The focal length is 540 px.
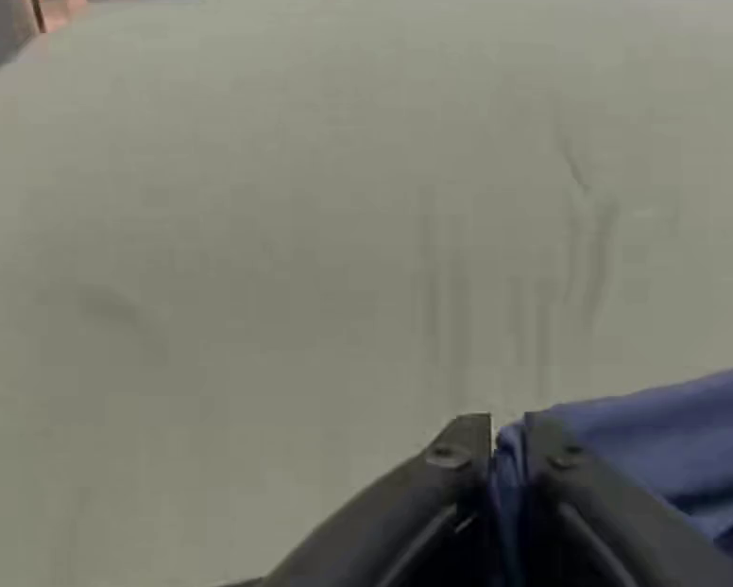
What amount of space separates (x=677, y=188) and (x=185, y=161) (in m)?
0.43

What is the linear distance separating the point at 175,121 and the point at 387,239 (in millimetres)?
309

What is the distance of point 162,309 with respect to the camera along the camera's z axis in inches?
13.88

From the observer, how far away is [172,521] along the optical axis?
0.831 feet

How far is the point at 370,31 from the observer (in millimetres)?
660

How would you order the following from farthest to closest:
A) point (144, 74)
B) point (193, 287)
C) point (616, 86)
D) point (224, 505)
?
point (144, 74)
point (616, 86)
point (193, 287)
point (224, 505)

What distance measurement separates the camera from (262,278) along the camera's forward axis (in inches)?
14.19

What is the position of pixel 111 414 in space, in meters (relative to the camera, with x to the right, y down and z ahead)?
(-0.152, 0.075, 0.300)

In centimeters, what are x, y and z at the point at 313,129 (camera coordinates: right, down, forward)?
(-5.3, -14.9, 48.8)

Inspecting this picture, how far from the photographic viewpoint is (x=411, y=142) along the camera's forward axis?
1.492ft

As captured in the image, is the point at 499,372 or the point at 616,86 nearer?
the point at 499,372

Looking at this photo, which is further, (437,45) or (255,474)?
(437,45)

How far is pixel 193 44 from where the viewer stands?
2.290 feet

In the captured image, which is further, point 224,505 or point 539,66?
point 539,66

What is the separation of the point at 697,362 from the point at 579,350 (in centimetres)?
7.0

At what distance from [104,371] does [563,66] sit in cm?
54.2

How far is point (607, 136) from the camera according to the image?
432 millimetres

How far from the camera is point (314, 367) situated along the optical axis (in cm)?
30.6

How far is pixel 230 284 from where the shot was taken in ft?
1.18

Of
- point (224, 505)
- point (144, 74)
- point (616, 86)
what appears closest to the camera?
point (224, 505)

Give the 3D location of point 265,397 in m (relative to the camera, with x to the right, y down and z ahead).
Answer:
(-0.057, 0.058, 0.297)

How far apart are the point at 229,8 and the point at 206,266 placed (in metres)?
0.64

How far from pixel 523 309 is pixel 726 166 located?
0.26 metres
